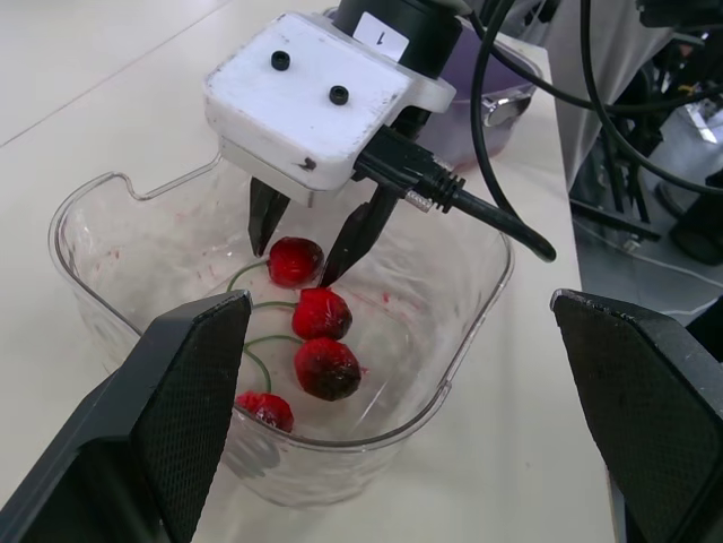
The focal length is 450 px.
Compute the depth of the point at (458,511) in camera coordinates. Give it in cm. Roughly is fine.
19cm.
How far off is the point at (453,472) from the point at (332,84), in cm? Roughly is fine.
Straight line: 17cm.
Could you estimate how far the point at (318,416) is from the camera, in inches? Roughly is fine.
About 8in.
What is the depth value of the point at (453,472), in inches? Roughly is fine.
Around 8in.
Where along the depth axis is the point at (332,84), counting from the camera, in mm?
Depth: 129mm.
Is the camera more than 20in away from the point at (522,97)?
no
